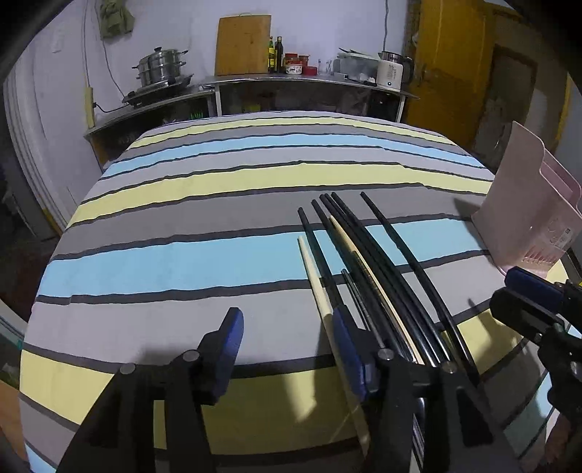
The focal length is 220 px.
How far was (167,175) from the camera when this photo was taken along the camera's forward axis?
0.734 ft

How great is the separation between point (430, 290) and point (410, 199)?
0.111 metres

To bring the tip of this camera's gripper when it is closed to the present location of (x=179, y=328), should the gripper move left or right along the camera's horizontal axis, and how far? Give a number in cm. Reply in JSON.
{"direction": "left", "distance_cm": 6.5}

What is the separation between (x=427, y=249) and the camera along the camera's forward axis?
162mm

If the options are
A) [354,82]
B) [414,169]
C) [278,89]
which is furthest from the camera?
[278,89]

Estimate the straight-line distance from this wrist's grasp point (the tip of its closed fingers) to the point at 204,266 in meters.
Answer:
0.065

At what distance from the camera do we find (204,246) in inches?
6.21

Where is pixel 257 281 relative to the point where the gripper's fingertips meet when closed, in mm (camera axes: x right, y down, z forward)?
(-19, -17, 10)

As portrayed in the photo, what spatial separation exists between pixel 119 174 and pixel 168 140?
10.7 cm

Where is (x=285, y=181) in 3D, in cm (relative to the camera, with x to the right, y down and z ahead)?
(-0.3, -7.1, 21.2)

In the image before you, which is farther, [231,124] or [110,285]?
[231,124]

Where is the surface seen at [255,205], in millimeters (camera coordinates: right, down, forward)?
(-28, -42, 188)

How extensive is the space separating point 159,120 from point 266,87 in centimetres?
64.7

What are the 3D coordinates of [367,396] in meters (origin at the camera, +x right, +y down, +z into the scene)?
(0.028, 0.050, 0.063)

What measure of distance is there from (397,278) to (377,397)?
9.9 centimetres

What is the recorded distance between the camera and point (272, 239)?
16.4cm

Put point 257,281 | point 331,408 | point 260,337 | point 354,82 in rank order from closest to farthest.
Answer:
point 331,408
point 260,337
point 257,281
point 354,82

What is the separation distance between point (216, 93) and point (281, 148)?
2.794 feet

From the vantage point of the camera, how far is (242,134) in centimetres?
30.2

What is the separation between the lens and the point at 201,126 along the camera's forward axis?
337 mm

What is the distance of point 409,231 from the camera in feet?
0.571

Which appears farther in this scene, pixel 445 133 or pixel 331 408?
pixel 445 133

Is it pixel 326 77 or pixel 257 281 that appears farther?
pixel 326 77

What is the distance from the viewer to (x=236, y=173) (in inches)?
8.75

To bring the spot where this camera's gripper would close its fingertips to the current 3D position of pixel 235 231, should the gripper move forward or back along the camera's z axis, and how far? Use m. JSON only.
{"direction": "forward", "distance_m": 0.038}

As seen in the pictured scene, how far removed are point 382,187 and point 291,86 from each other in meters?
1.286

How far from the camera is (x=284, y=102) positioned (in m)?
1.147
